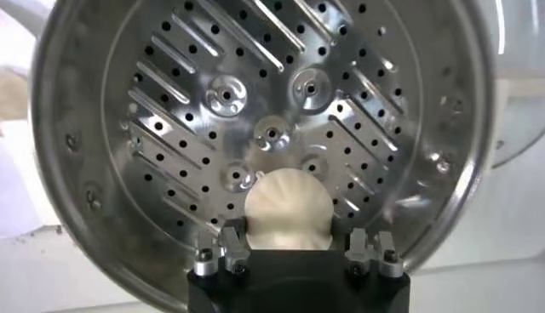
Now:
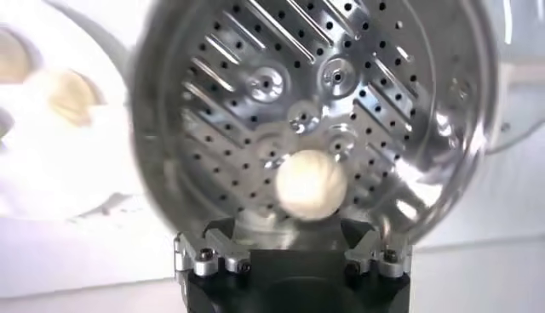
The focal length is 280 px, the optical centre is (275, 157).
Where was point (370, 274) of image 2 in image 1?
on the gripper
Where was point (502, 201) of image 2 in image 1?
[493, 252]
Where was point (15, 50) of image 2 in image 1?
out of view
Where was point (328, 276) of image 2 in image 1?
on the gripper
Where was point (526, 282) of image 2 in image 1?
out of view
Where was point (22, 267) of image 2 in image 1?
out of view
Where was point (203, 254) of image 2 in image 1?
on the gripper
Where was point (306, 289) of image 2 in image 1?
on the gripper
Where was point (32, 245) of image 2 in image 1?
out of view
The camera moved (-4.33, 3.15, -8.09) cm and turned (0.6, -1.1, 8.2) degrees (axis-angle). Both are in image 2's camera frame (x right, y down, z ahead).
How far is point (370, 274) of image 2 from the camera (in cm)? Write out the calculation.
Same point in image 1: it moves with the camera, so can't triangulate
Depth by eye ≈ 14.5 cm
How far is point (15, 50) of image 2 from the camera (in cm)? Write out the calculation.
Same point in image 1: out of view, so can't triangulate
Depth by eye ≈ 37.0 cm
